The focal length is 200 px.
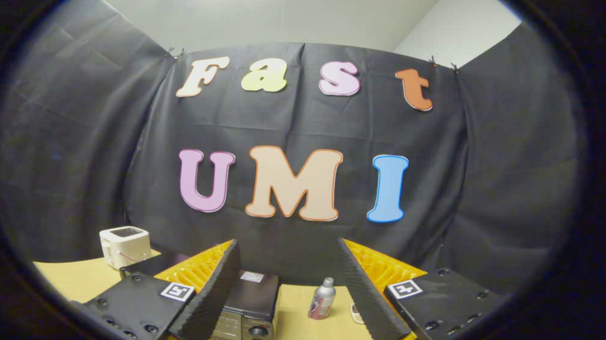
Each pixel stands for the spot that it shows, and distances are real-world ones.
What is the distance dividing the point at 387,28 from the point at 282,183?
7.309ft

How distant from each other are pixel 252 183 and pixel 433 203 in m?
0.77

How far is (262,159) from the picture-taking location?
0.74 m

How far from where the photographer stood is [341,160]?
73.3 centimetres

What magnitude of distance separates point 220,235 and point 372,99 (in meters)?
0.93

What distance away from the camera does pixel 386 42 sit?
168.7 centimetres

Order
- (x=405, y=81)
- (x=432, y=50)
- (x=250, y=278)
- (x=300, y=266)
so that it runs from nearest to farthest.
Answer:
(x=250, y=278), (x=300, y=266), (x=405, y=81), (x=432, y=50)

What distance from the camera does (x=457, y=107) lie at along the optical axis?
757 mm

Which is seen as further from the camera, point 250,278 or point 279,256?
point 279,256

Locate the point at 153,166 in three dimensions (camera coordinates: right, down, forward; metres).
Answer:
(-0.752, -0.014, 0.792)

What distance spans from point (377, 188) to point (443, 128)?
1.589 ft

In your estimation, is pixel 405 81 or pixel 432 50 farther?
pixel 432 50

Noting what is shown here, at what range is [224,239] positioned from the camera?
0.72m

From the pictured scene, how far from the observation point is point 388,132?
754 mm

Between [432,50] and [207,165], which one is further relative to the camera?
[432,50]

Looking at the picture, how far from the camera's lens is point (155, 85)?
2.706 feet

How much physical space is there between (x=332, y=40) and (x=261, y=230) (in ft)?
7.57

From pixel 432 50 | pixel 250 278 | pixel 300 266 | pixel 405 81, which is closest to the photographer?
pixel 250 278

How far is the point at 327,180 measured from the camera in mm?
721

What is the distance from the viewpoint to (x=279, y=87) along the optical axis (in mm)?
811

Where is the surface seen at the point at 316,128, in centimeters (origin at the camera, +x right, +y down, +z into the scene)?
(5.4, -18.7, 76.1)

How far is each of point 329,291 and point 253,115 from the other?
2.590 ft

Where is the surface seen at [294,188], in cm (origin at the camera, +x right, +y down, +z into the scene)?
(-3.2, 7.9, 72.0)
